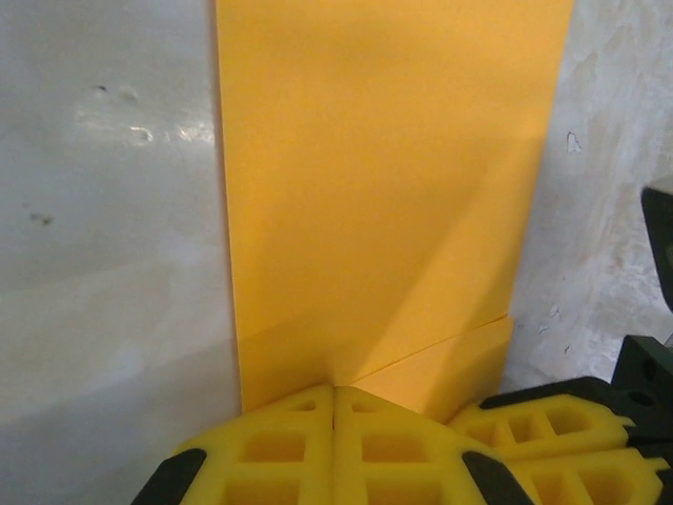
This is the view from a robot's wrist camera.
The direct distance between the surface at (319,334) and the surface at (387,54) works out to 5.7 cm.
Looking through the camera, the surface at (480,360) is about 14.2 cm away.
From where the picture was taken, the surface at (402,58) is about 8.3 cm away.
